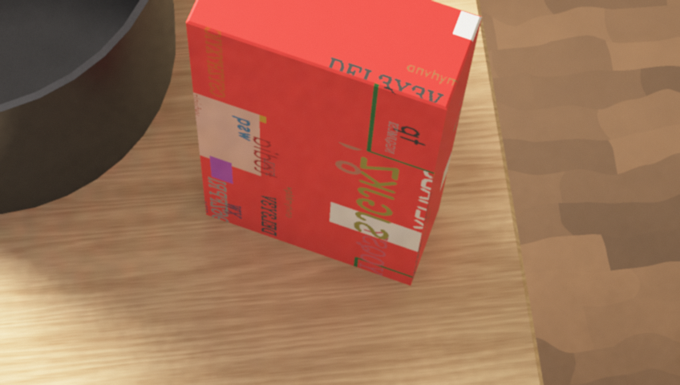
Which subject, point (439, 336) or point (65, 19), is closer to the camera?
point (439, 336)

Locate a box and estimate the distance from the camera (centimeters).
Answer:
(330,120), 56.8 centimeters

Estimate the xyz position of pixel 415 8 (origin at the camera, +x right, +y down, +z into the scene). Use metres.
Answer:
(0.026, -0.062, 0.546)

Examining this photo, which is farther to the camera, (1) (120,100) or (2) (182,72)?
(2) (182,72)

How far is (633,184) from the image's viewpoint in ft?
5.461

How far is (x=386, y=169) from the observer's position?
58.8 cm

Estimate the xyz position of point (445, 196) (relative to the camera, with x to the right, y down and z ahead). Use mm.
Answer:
(46, 2, 698)

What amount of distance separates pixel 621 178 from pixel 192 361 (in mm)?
1066

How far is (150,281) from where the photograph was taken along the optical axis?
0.678 meters

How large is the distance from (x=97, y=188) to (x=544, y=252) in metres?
0.988

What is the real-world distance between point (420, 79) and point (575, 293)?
3.632ft

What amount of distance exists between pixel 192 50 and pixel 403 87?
0.254 feet

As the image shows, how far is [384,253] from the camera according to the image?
0.658m

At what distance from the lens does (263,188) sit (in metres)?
0.643

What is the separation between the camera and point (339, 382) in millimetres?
662

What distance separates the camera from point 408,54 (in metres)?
0.539

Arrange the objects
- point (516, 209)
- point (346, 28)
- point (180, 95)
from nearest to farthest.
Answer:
point (346, 28)
point (180, 95)
point (516, 209)

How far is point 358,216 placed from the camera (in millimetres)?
634
